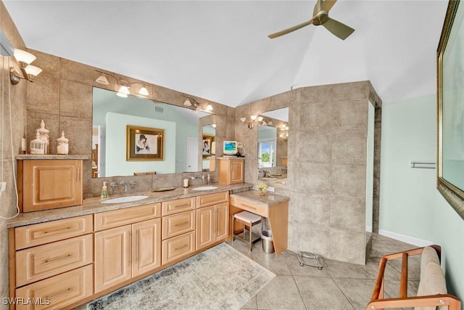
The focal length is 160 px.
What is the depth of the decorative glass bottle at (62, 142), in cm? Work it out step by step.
Opposite edges: (62, 130), (62, 154)
Real span ≈ 25.1 cm
Span in pixels = 154 − 130 = 24 px
Depth = focal length × real span ÷ span in pixels = 160 × 25.1 ÷ 24 = 167.3 cm
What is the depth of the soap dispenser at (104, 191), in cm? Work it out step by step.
Opposite edges: (104, 181), (104, 198)
Real span ≈ 21.2 cm
Span in pixels = 198 − 181 = 17 px
Depth = focal length × real span ÷ span in pixels = 160 × 21.2 ÷ 17 = 199.5 cm
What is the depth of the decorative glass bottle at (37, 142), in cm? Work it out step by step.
Opposite edges: (37, 130), (37, 154)
Real span ≈ 22.7 cm
Span in pixels = 154 − 130 = 24 px
Depth = focal length × real span ÷ span in pixels = 160 × 22.7 ÷ 24 = 151.3 cm
